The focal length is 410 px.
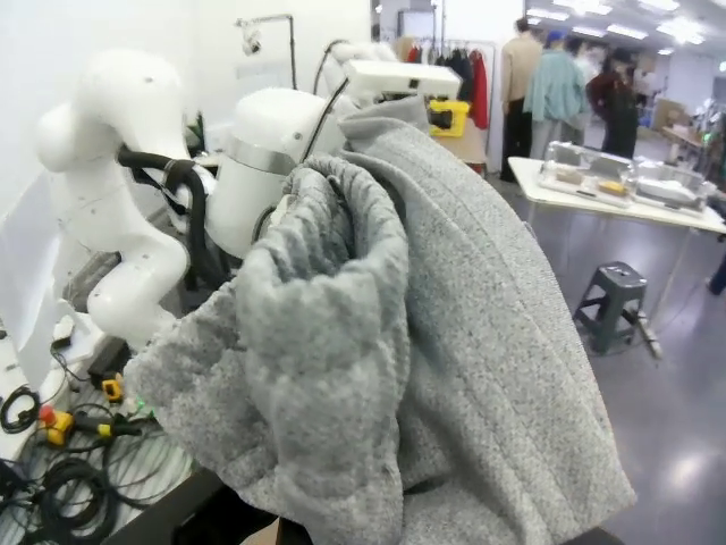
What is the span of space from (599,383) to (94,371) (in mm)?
2108

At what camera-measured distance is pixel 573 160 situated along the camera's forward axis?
1637mm

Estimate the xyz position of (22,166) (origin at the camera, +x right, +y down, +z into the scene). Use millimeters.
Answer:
(-1897, -653, 1648)

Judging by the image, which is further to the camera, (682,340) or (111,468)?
(682,340)

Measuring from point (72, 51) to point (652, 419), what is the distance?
12.608 ft

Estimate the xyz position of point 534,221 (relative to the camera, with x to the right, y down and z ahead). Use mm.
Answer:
(1465, -531, 3293)

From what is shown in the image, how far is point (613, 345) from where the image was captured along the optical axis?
2.029 meters

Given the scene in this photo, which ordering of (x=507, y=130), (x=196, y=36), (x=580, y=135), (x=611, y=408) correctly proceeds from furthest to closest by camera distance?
(x=507, y=130) > (x=580, y=135) > (x=196, y=36) > (x=611, y=408)

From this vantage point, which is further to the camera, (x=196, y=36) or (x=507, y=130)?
(x=507, y=130)

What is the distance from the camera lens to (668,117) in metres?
4.058

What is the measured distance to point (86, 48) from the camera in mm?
1887

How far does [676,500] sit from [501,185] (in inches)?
136.99

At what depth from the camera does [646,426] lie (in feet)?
5.088

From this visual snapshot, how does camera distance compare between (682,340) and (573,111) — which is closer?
(682,340)

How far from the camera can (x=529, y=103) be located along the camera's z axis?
326.4 cm

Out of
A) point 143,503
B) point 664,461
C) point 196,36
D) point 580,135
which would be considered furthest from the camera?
point 580,135

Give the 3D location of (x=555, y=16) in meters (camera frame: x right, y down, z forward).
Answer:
(2.440, -3.406, 4.054)

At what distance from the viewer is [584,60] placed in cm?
324.8

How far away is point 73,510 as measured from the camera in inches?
23.93

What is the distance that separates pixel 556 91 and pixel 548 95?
0.282ft

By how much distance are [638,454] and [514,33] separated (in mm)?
3873

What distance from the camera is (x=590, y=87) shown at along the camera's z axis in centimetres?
304.6

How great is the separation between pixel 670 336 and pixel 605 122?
207.9 cm
